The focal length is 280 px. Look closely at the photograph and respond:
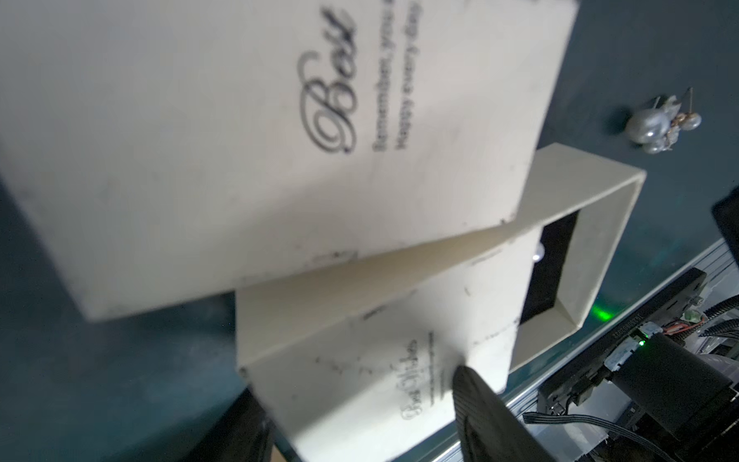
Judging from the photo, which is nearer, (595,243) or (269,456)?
(269,456)

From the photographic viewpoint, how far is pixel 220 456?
2.40 inches

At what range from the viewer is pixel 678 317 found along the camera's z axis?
0.29 metres

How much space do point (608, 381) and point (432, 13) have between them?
0.38 meters

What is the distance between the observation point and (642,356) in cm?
26.4

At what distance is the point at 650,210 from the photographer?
0.17 m

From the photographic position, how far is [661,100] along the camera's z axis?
12.3 centimetres

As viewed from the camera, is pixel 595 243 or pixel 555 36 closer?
pixel 555 36

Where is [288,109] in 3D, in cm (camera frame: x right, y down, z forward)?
(-1.2, -1.7, 4.0)

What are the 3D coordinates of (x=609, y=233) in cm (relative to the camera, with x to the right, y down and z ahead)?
(9.0, 0.1, 10.3)

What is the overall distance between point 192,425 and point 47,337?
2.36 inches

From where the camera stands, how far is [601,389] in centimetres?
28.3

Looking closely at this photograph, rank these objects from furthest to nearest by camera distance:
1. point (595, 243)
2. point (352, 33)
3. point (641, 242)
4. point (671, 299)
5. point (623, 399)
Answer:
point (623, 399) > point (671, 299) > point (641, 242) > point (595, 243) > point (352, 33)

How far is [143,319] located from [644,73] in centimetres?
19.4

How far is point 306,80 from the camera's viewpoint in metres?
0.04

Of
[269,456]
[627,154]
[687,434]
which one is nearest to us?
[269,456]

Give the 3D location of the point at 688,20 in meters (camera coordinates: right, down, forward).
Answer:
(0.125, -0.077, 0.107)

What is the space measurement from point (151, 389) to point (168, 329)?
0.088ft

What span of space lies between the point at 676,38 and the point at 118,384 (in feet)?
0.77

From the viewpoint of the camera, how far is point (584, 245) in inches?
4.39

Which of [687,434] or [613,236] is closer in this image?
[613,236]

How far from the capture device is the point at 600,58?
9.4cm
